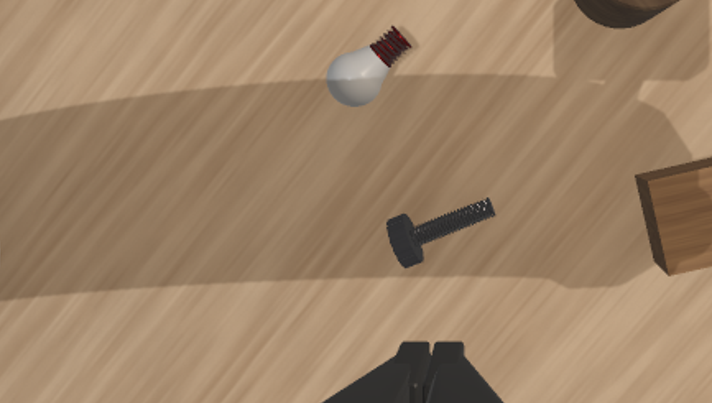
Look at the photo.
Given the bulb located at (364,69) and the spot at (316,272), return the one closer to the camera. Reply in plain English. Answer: Comparing the bulb located at (364,69) with the spot at (316,272), the nearer to the camera is the bulb located at (364,69).
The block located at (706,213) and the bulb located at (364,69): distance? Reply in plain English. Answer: A string stretched from the block located at (706,213) to the bulb located at (364,69) would measure 161 mm.
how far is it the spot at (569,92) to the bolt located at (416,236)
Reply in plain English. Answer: Measured point to point, the spot at (569,92) and the bolt located at (416,236) are 97 mm apart.
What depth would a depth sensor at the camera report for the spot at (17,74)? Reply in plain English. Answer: The spot at (17,74) lies at roughly 338 mm from the camera.
